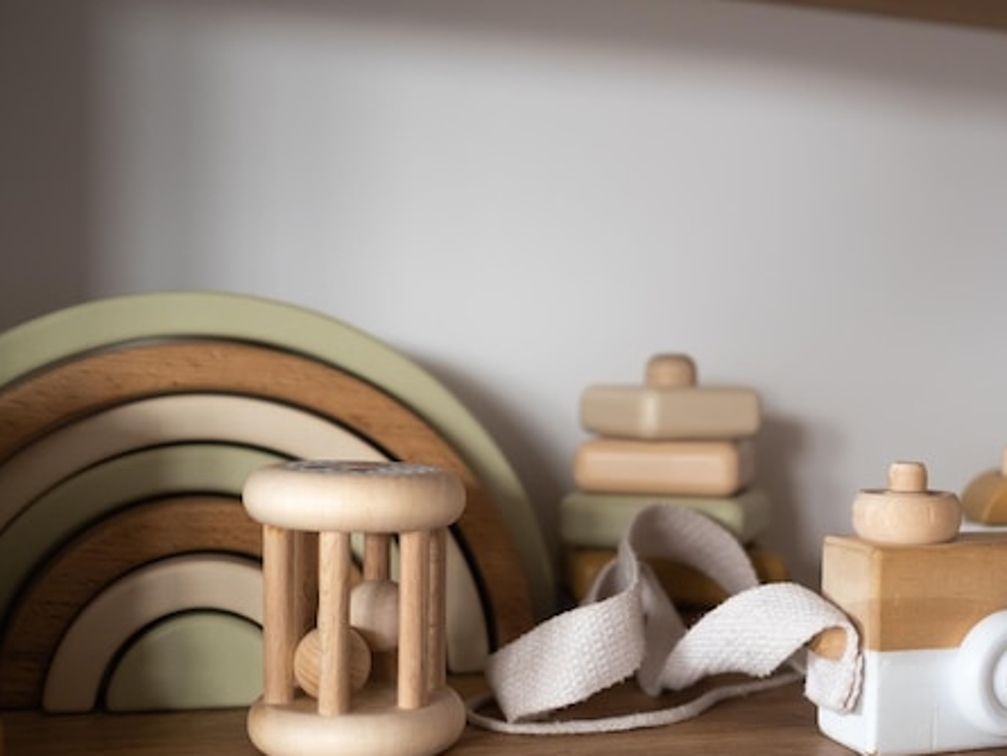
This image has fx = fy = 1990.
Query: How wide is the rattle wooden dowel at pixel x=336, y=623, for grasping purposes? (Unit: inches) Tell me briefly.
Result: Looks like 0.3 inches.
